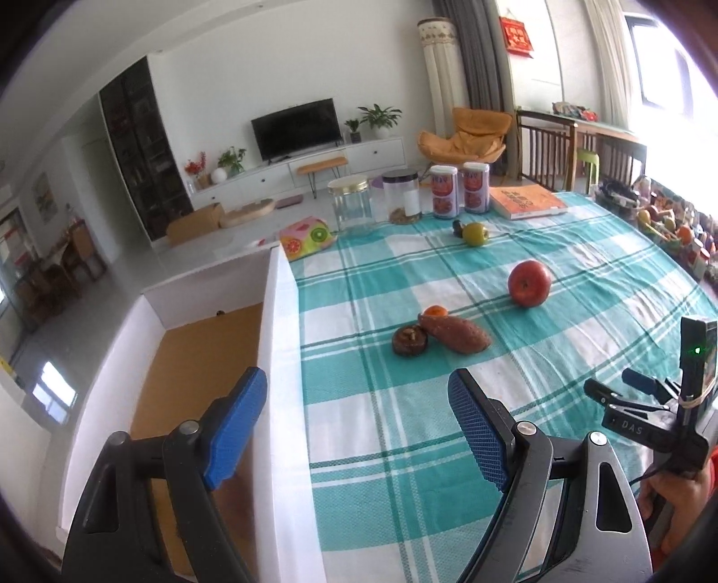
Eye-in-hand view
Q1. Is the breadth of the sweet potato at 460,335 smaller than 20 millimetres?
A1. no

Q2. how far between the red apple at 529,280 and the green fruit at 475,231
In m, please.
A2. around 0.185 metres

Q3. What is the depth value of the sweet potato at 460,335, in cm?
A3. around 31.0 centimetres

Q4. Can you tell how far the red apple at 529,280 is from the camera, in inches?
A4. around 12.8 inches

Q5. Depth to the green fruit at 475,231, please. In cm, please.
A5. around 48.0 centimetres

